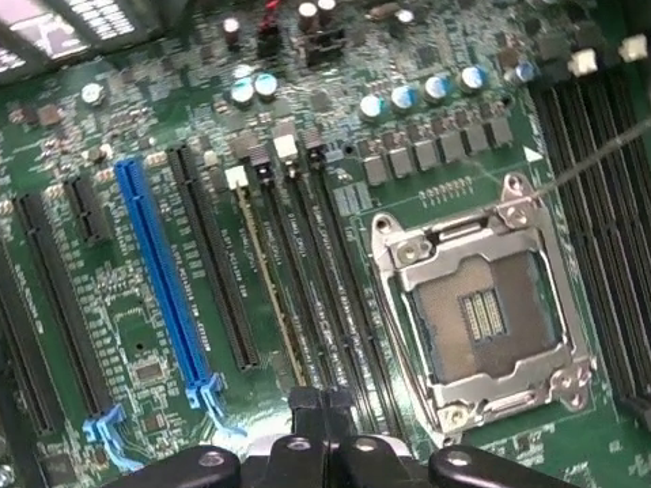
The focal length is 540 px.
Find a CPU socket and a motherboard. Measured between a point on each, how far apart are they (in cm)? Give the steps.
CPU socket: at (485, 321), depth: about 21.7 cm
Motherboard: at (132, 244), depth: about 21.1 cm
Gap across the image: about 14.5 cm
Depth gap = 21.7 - 21.1 = 0.6 cm
Total distance = sqrt(gap across the image^2 + depth gap^2) = sqrt(14.5^2 + 0.6^2) = 14.5 cm
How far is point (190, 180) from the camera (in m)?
0.201
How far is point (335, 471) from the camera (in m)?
0.113
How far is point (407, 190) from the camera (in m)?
0.215
